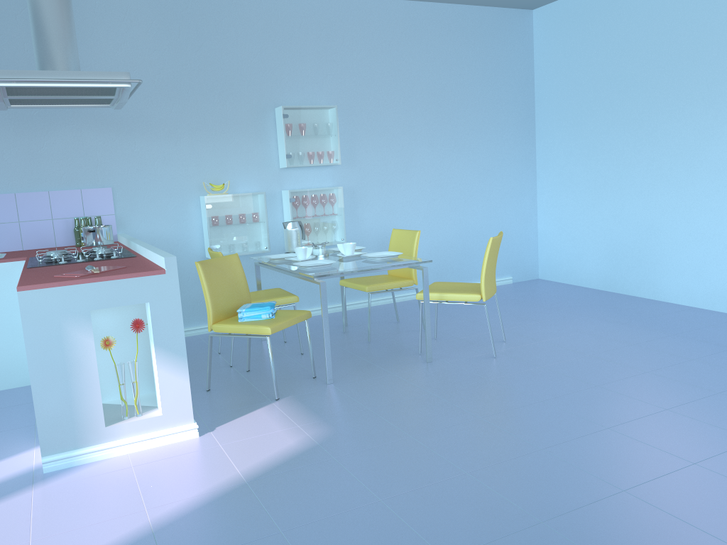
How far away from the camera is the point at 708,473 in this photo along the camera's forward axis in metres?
2.16

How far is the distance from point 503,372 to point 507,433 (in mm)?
798

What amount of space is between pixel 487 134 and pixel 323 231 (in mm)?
1881

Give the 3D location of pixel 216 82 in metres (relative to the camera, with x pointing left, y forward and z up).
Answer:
(1.07, 4.57, 1.38)

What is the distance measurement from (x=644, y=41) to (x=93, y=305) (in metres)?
4.27

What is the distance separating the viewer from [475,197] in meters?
5.70

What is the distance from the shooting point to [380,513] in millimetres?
2039

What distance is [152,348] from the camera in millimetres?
2714

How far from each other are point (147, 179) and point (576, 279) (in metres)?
3.72

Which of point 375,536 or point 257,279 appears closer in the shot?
point 375,536

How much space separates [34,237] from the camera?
4.14 meters

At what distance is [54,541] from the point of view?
200cm

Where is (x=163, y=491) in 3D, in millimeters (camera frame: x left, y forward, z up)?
(724, 2281, -793)

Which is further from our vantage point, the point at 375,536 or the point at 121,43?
the point at 121,43

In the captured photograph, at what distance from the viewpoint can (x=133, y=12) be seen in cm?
427

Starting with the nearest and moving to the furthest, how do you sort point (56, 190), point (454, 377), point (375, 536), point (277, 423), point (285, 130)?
point (375, 536) < point (277, 423) < point (454, 377) < point (56, 190) < point (285, 130)

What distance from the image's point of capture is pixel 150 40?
4343 millimetres

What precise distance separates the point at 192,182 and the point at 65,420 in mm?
2394

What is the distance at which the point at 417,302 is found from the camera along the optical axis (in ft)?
17.6

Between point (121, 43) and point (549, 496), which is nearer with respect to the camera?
point (549, 496)

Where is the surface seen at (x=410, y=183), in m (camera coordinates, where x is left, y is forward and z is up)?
(-0.40, 5.38, 0.76)

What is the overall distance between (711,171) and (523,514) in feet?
11.0

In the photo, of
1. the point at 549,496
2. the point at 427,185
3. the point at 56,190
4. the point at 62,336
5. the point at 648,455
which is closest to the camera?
the point at 549,496
